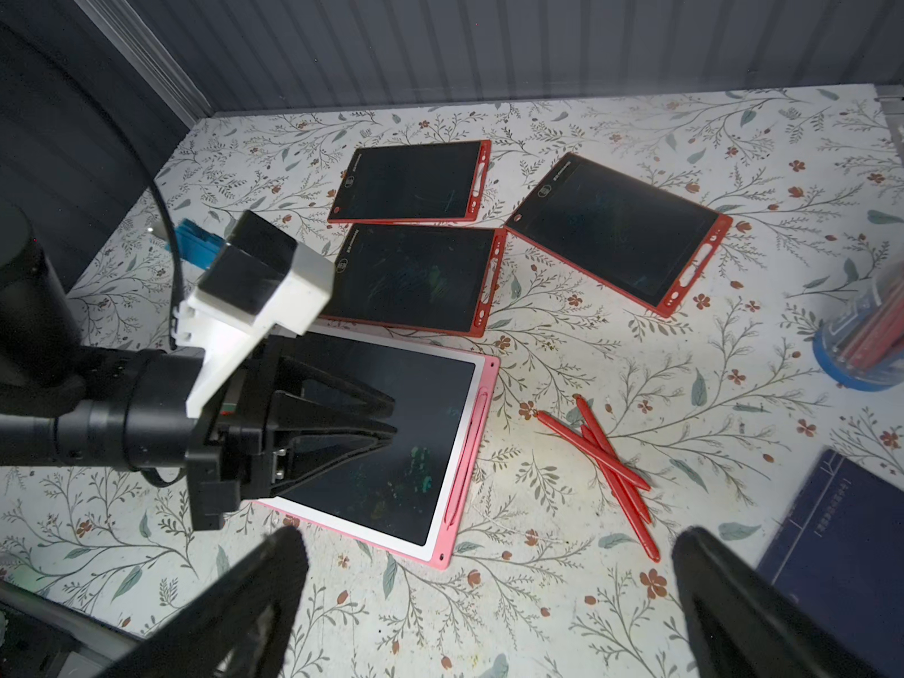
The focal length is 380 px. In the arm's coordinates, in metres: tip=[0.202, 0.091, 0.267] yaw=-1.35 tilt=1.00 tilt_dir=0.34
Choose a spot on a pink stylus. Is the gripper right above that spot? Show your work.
Pink stylus: pixel (468, 451)
Going straight down, the gripper lands at: (552, 565)
Offset right in the picture ≈ -0.074 m
Offset up in the picture ≈ 0.086 m
Picture right, in the arm's axes = (cos(yaw), sin(yaw)) = (cos(-1.35), sin(-1.35)) = (0.219, -0.976)
Picture up, in the arm's axes = (-sin(yaw), cos(yaw)) = (0.976, 0.219)
Move = offset right × picture right + offset up × picture up = -0.074 × (0.219, -0.976) + 0.086 × (0.976, 0.219) = (0.068, 0.091) m
Target = tip + move = (0.202, 0.091) + (0.068, 0.091) = (0.270, 0.182) m
Distance to move = √(0.068² + 0.091²) = 0.114 m
Lined up (within 0.02 m)? 0.114 ≥ 0.02, so no
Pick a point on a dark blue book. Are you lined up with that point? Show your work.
Dark blue book: pixel (886, 557)
Going straight down, the gripper lands at: (552, 565)
Offset right in the picture ≈ 0.233 m
Offset up in the picture ≈ 0.006 m
Picture right, in the arm's axes = (cos(yaw), sin(yaw)) = (cos(-1.35), sin(-1.35)) = (0.219, -0.976)
Picture up, in the arm's axes = (-sin(yaw), cos(yaw)) = (0.976, 0.219)
Move = offset right × picture right + offset up × picture up = 0.233 × (0.219, -0.976) + 0.006 × (0.976, 0.219) = (0.057, -0.226) m
Target = tip + move = (0.202, 0.091) + (0.057, -0.226) = (0.259, -0.135) m
Distance to move = √(0.057² + (-0.226)²) = 0.233 m
Lined up (within 0.02 m)? 0.233 ≥ 0.02, so no
